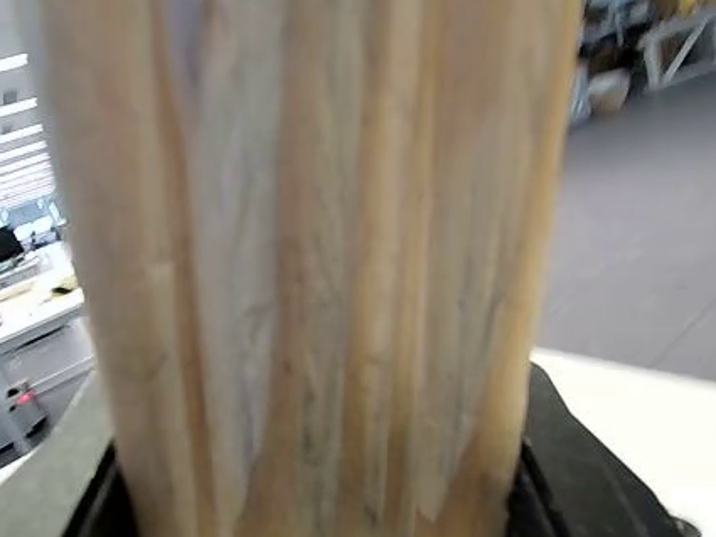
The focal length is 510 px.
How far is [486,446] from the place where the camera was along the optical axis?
58 mm

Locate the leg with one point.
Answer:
(310, 308)

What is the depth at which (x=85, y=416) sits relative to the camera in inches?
2.29

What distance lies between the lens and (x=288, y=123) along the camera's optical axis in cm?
4.8

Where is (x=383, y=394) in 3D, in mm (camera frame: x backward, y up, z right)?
(-55, -14, 3)

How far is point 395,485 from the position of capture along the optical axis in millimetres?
59

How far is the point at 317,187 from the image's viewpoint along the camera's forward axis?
5.0cm

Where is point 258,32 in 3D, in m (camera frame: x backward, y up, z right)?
(-0.045, 0.020, -0.009)

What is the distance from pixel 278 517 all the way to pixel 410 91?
49 mm

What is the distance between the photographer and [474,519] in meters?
0.060

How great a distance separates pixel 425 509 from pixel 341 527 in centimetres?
1.0

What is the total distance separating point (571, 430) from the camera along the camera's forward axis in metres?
0.064

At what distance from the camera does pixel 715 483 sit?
0.318 metres
